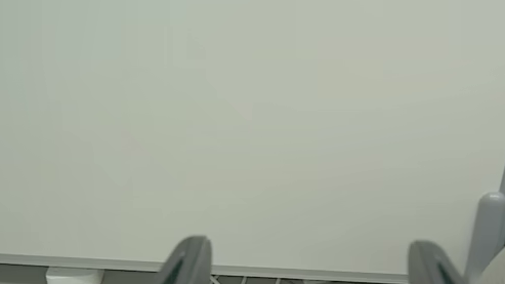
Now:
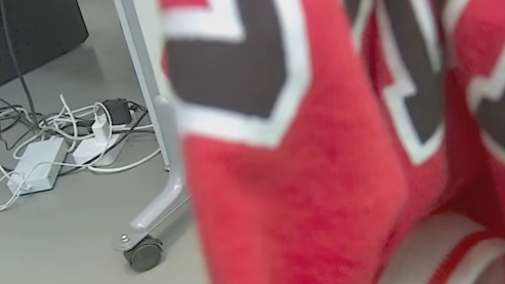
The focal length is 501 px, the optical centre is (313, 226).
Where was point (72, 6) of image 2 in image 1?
out of view
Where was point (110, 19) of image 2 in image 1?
out of view
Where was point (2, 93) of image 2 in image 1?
out of view
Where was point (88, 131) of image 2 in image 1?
out of view
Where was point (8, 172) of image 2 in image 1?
out of view
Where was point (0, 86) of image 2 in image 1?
out of view
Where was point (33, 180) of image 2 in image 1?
out of view
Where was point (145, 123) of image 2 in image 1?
out of view
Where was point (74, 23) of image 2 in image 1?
out of view
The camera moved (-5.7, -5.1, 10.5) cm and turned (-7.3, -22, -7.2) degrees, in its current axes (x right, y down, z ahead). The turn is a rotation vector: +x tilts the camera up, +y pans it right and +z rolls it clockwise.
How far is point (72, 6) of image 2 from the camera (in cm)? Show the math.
In image 1: out of view, so can't triangulate
Depth ≈ 185.5 cm
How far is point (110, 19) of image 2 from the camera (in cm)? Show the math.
In image 1: out of view, so can't triangulate
Depth ≈ 213.2 cm
